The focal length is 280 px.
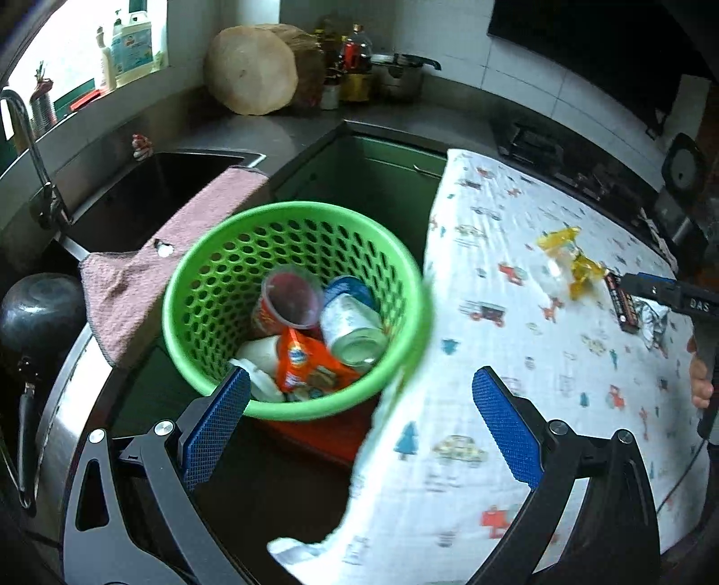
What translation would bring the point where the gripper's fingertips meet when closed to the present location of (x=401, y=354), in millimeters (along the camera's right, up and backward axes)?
(34, -19, -100)

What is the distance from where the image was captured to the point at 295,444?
0.426m

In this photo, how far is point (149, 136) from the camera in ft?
1.709

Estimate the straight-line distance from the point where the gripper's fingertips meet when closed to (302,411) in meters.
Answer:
0.095

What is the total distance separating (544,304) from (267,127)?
2.332 feet

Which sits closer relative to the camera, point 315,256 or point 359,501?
point 359,501

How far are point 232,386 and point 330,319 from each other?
217mm

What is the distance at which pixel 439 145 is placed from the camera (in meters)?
0.638

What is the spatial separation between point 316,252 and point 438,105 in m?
0.942

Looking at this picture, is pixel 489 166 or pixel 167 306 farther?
pixel 489 166

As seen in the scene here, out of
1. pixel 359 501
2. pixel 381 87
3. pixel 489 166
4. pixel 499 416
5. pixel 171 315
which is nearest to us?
pixel 499 416

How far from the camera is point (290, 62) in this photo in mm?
502

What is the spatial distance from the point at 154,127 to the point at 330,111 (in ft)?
1.766

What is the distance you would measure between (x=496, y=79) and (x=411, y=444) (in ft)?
4.098

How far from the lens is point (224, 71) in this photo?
56.1 cm

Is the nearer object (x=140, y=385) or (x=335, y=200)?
(x=140, y=385)

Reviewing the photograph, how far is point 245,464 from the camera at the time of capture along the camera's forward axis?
0.476 metres

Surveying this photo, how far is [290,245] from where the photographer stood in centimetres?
38.0

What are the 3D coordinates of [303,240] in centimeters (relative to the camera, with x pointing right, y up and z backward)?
(-8.2, 7.1, -37.6)

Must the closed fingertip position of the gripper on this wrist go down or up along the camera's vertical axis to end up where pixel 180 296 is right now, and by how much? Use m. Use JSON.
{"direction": "up", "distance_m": 0.028}

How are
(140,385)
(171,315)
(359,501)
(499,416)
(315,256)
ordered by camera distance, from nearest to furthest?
1. (499,416)
2. (359,501)
3. (171,315)
4. (140,385)
5. (315,256)

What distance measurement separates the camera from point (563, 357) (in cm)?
25.3

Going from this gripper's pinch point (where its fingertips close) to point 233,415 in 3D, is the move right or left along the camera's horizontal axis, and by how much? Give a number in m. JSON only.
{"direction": "left", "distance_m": 0.049}

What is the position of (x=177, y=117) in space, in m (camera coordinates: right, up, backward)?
(-0.567, 0.532, -0.587)

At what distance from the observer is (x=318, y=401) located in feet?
0.653

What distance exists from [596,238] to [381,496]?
611 mm

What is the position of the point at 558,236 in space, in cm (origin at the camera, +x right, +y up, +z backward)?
(29.1, 8.0, -33.1)
